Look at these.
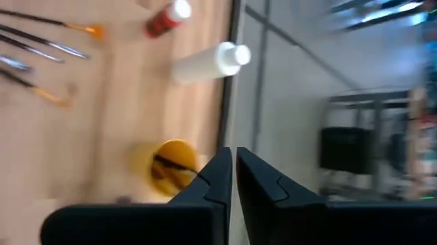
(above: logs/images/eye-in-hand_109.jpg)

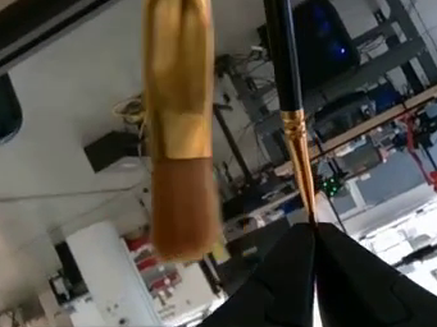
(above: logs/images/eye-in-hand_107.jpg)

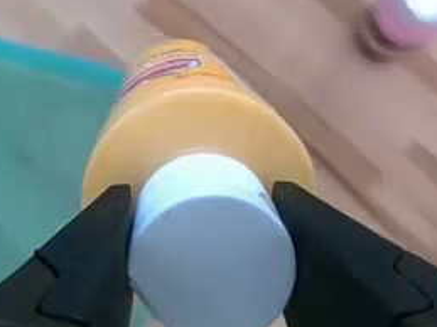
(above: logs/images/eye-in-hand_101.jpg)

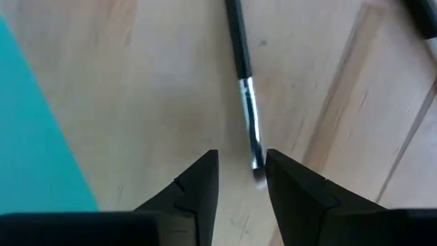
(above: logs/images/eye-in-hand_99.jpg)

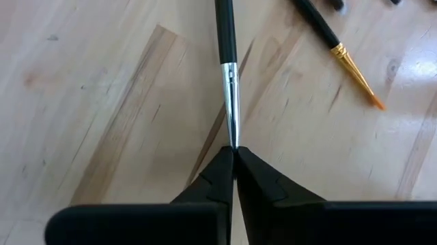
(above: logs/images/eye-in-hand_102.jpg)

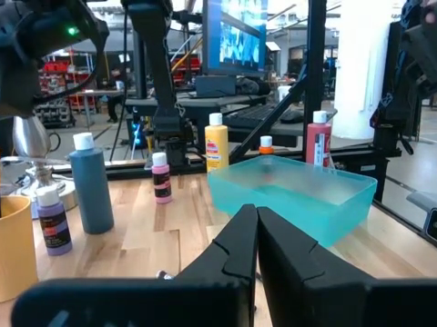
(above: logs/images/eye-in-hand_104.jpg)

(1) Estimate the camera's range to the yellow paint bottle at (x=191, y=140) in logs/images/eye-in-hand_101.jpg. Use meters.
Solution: roughly 0.11 metres
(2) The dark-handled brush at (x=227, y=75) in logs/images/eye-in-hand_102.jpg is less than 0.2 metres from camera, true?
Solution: yes
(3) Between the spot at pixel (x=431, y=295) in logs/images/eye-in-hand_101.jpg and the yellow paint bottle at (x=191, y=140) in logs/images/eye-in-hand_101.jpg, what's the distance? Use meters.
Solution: roughly 0.05 metres
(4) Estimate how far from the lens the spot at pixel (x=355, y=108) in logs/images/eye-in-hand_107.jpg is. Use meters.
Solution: roughly 3.08 metres
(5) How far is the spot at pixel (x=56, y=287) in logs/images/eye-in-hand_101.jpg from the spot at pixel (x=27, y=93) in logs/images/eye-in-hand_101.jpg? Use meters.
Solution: roughly 0.31 metres
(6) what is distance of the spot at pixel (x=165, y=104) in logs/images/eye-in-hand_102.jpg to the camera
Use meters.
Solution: roughly 0.10 metres
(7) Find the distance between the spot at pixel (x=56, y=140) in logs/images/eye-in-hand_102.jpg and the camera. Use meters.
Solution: roughly 0.09 metres
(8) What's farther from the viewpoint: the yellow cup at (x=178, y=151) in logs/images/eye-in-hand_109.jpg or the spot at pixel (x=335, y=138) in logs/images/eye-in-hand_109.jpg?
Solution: the spot at pixel (x=335, y=138) in logs/images/eye-in-hand_109.jpg
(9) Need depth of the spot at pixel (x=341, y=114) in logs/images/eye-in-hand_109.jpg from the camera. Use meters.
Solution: roughly 2.75 metres
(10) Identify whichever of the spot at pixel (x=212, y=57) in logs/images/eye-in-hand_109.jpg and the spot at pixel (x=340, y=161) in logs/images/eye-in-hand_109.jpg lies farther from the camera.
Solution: the spot at pixel (x=340, y=161) in logs/images/eye-in-hand_109.jpg
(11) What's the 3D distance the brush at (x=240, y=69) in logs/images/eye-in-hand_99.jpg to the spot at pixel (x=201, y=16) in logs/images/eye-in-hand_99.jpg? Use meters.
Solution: roughly 0.03 metres
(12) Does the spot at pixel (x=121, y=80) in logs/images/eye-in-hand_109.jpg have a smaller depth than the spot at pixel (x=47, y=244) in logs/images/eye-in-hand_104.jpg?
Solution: yes
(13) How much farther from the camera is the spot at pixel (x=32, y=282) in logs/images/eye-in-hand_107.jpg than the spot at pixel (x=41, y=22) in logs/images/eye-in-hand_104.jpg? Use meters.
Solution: 5.95 metres
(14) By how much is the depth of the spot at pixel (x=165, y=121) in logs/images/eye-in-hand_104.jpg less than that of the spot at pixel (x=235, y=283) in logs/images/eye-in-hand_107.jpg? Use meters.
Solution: 2.21 metres
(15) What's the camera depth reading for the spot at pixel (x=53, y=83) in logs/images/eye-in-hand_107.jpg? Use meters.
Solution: roughly 2.22 metres
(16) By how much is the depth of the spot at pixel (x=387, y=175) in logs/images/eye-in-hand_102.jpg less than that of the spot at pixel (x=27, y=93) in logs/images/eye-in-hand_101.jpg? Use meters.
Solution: 0.23 metres
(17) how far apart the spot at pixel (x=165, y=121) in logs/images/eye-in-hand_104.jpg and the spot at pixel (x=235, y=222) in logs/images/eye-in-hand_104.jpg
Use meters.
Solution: roughly 0.65 metres
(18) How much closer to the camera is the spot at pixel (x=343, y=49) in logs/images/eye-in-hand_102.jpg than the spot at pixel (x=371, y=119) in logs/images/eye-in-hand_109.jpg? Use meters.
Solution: 2.28 metres
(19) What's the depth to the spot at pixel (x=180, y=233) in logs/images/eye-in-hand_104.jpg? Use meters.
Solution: roughly 0.50 metres
